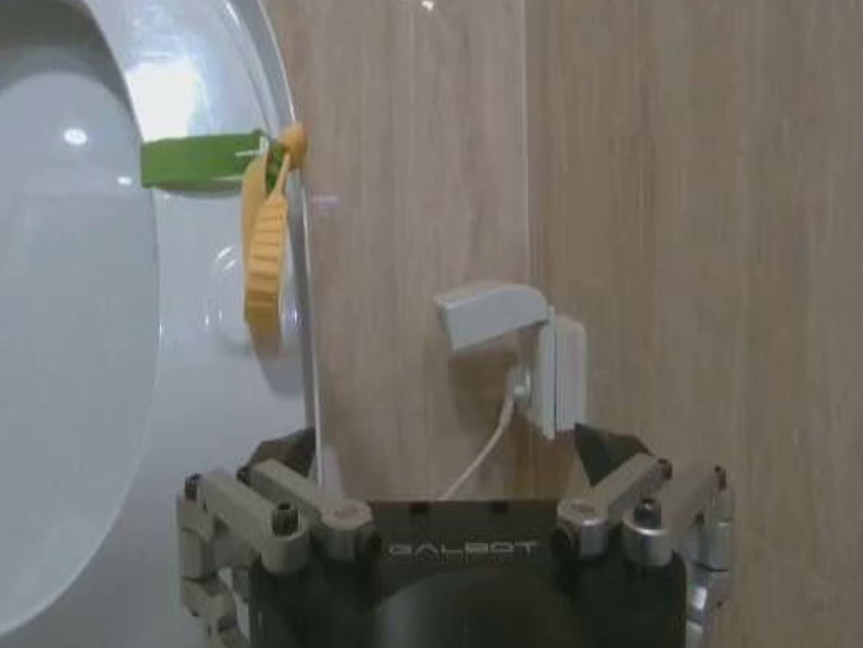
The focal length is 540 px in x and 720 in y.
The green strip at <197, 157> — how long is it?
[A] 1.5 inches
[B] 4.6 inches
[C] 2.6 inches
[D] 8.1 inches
C
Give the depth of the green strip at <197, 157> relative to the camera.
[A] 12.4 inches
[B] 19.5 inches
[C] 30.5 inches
A
